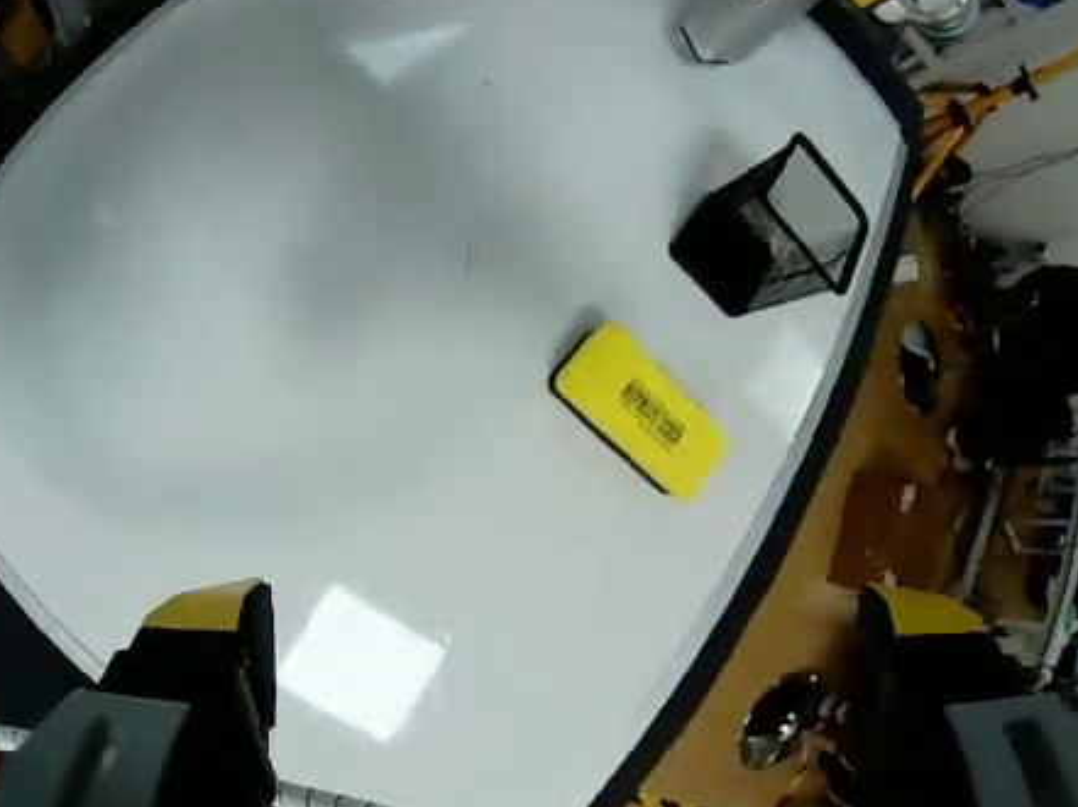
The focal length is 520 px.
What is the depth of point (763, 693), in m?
1.267
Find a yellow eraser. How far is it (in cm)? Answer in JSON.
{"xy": [609, 382], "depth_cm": 28.3}
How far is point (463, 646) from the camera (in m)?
0.256
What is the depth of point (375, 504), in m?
0.249
